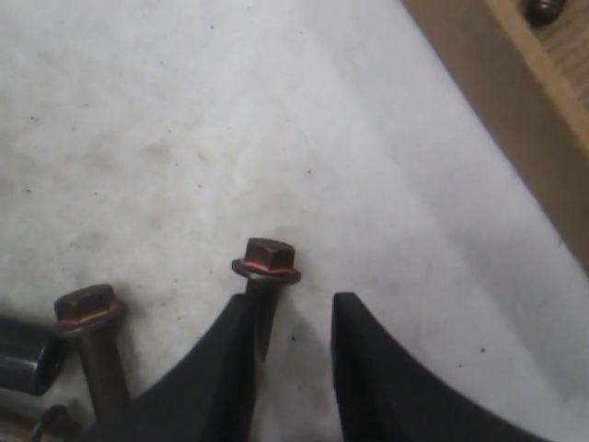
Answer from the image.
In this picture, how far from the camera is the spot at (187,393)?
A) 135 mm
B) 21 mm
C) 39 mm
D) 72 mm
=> D
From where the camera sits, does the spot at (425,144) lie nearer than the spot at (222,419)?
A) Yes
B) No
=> B
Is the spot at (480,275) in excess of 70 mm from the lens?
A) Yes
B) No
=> A
